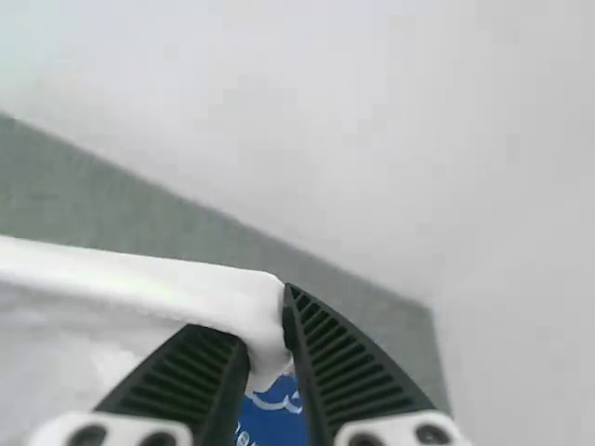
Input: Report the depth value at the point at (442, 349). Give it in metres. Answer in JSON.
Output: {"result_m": 0.648}
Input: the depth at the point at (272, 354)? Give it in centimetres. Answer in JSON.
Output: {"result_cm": 11.8}
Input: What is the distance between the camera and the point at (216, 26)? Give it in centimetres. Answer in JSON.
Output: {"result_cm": 43.0}
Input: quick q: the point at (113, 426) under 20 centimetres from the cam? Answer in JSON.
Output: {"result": true}
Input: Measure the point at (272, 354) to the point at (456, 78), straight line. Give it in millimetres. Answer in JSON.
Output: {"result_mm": 410}
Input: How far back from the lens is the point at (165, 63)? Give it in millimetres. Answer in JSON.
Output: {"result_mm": 461}
